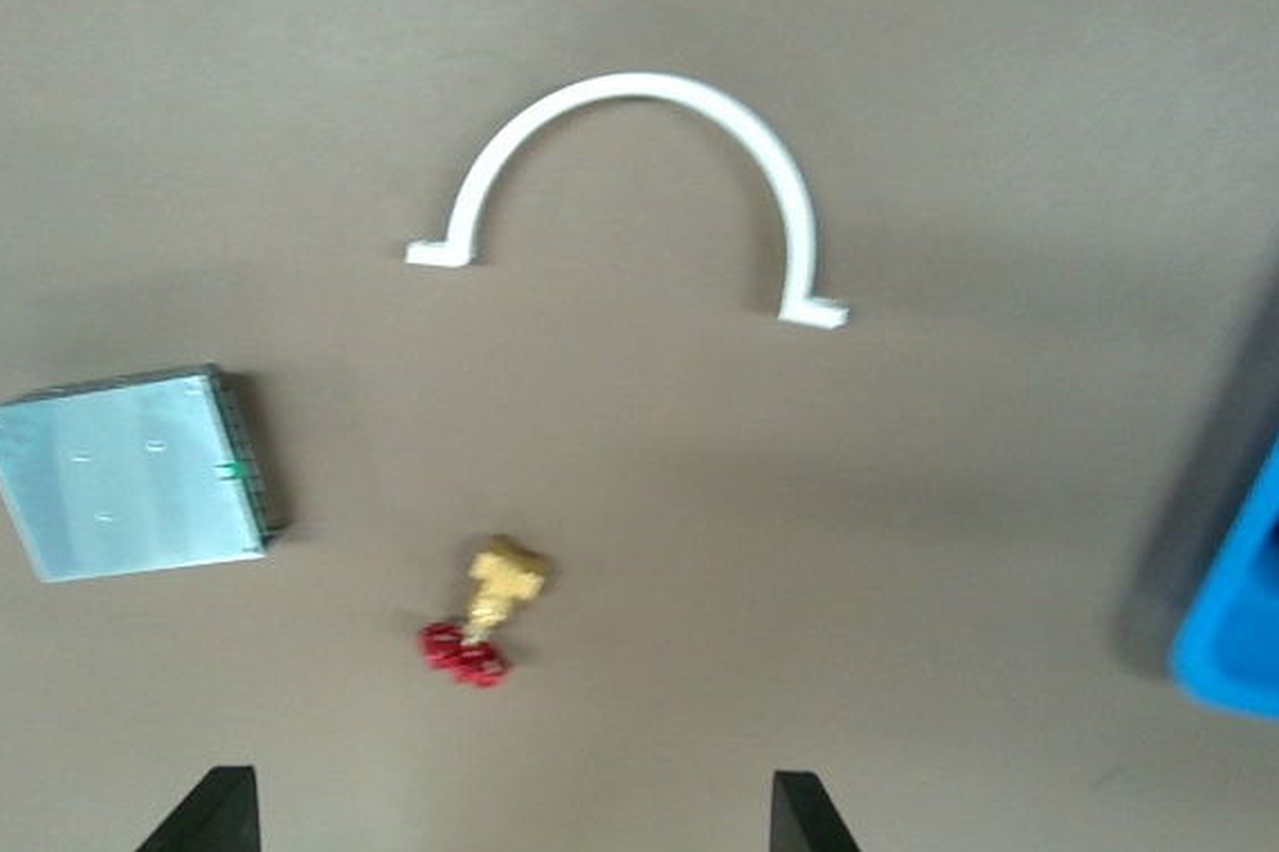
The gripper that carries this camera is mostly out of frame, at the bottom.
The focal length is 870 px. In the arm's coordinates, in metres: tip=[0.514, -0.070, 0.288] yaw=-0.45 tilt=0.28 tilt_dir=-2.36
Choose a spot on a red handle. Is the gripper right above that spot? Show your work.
Red handle: at (466, 655)
Spot straight below the gripper: (602, 412)
Offset right in the picture ≈ -0.072 m
Offset up in the picture ≈ -0.128 m
Picture right, in the arm's axes = (cos(yaw), sin(yaw)) = (cos(-0.45), sin(-0.45)) = (0.900, -0.435)
Picture up, in the arm's axes = (-sin(yaw), cos(yaw)) = (0.435, 0.900)
Move = offset right * picture right + offset up * picture up = -0.072 * (0.900, -0.435) + (-0.128) * (0.435, 0.900) = (-0.120, -0.084) m
Target = tip + move = (0.514, -0.070) + (-0.120, -0.084) = (0.394, -0.154) m
Length of the move = sqrt((-0.120)^2 + (-0.084)^2) = 0.146 m
Lined up (within 0.02 m)? 0.146 >= 0.02, so no
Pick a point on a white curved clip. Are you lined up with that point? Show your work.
White curved clip: at (635, 86)
Spot straight below the gripper: (602, 412)
Offset right in the picture ≈ 0.015 m
Offset up in the picture ≈ 0.148 m
Picture right, in the arm's axes = (cos(yaw), sin(yaw)) = (cos(-0.45), sin(-0.45)) = (0.900, -0.435)
Picture up, in the arm's axes = (-sin(yaw), cos(yaw)) = (0.435, 0.900)
Move = offset right * picture right + offset up * picture up = 0.015 * (0.900, -0.435) + 0.148 * (0.435, 0.900) = (0.078, 0.127) m
Target = tip + move = (0.514, -0.070) + (0.078, 0.127) = (0.592, 0.057) m
Length of the move = sqrt(0.078^2 + 0.127^2) = 0.149 m
Lined up (within 0.02 m)? 0.149 >= 0.02, so no
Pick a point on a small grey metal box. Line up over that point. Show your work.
Small grey metal box: at (122, 473)
Spot straight below the gripper: (602, 412)
Offset right in the picture ≈ -0.241 m
Offset up in the picture ≈ -0.024 m
Picture right, in the arm's axes = (cos(yaw), sin(yaw)) = (cos(-0.45), sin(-0.45)) = (0.900, -0.435)
Picture up, in the arm's axes = (-sin(yaw), cos(yaw)) = (0.435, 0.900)
Move = offset right * picture right + offset up * picture up = -0.241 * (0.900, -0.435) + (-0.024) * (0.435, 0.900) = (-0.227, 0.083) m
Target = tip + move = (0.514, -0.070) + (-0.227, 0.083) = (0.287, 0.013) m
Length of the move = sqrt((-0.227)^2 + 0.083^2) = 0.242 m
Already lined up (within 0.02 m)? 0.242 >= 0.02, so no
